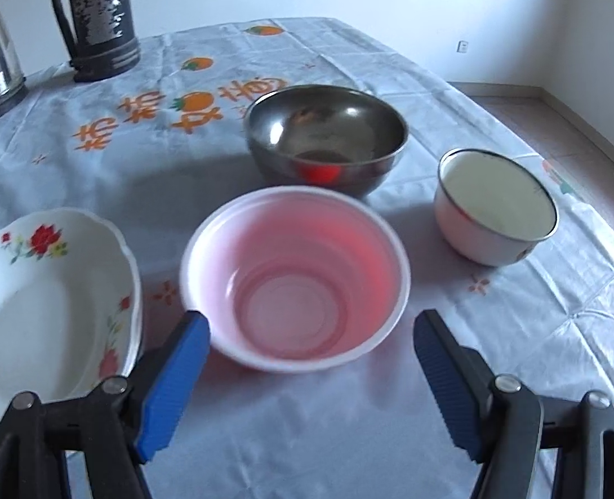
the surface at column 464, row 255 ↔ the surface at column 168, row 324 distance: 21.3 cm
depth reading for the surface at column 511, row 14: 188.4 cm
depth at the surface at column 430, row 418: 17.2 cm
straight-line distance the surface at column 591, row 87 to the surface at column 77, row 250: 352.8 cm
depth order the surface at column 464, row 255 vs the surface at column 168, row 324 - farther: the surface at column 464, row 255
